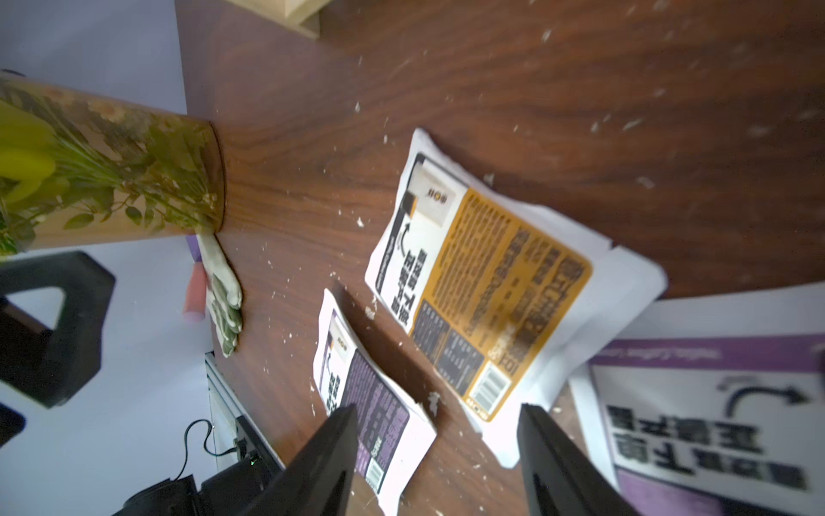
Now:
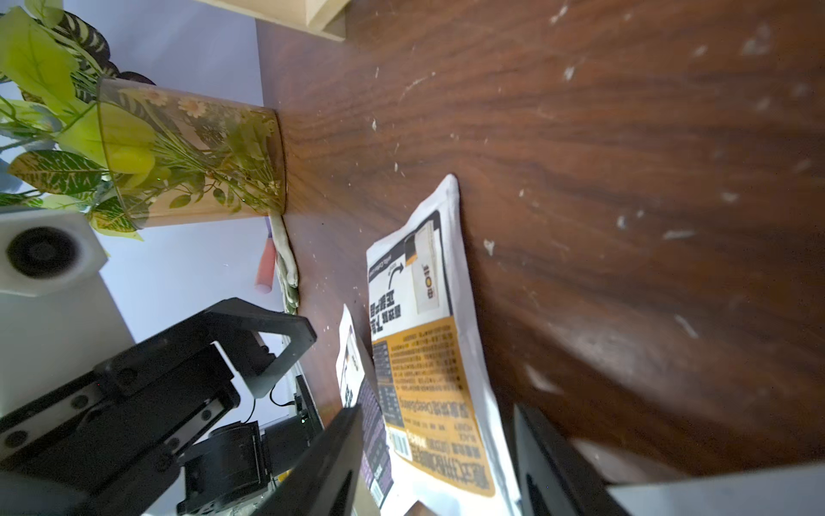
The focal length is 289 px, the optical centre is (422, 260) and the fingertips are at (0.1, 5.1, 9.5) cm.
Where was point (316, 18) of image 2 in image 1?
[296, 11]
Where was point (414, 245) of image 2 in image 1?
[411, 194]
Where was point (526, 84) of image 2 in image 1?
[513, 48]
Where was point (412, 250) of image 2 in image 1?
[411, 200]
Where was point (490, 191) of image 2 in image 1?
[487, 134]
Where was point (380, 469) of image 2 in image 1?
[379, 442]
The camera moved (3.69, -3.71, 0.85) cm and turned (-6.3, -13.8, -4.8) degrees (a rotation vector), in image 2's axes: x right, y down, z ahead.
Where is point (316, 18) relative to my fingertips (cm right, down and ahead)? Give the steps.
Same point in image 1: (296, 11)
Lens distortion: small
Without the rotation = (296, 11) rotated by (6.3, 13.8, 4.8) degrees = (386, -38)
Disparity in x = 386 - 316 = 70 px
Pixels from centre = 386 - 422 = -36 px
Depth = (focal length * move right - pixels from centre * move ahead) / disparity = (289 * 3.69 - (-36) * 0.85) / 70 = (1066.41 - (-30.6)) / 70 = 1097.01 / 70 = 15.7 cm
Right of the camera ~ -5.9 cm
Down from the camera ~ -12.3 cm
From the fingertips = (right, down, depth) - fingertips = (-5.9, -12.3, 15.7) - (0.1, 5.1, 9.5) = (-6.0, -17.4, 6.2) cm
Between the fingers? no
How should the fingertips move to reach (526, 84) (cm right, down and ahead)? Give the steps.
Same point in image 1: (513, 48)
Lens distortion: small
Without the rotation = (513, 48) rotated by (6.3, 13.8, 4.8) degrees = (637, -25)
Disparity in x = 637 - 526 = 111 px
Pixels from centre = 637 - 422 = 215 px
Depth = (focal length * move right - pixels from centre * move ahead) / disparity = (289 * 3.69 - 215 * 0.85) / 111 = (1066.41 - 182.75) / 111 = 883.66 / 111 = 8.0 cm
Right of the camera ~ 2.9 cm
Down from the camera ~ -4.5 cm
From the fingertips = (right, down, depth) - fingertips = (2.9, -4.5, 8.0) - (0.1, 5.1, 9.5) = (2.8, -9.6, -1.5) cm
Between the fingers? no
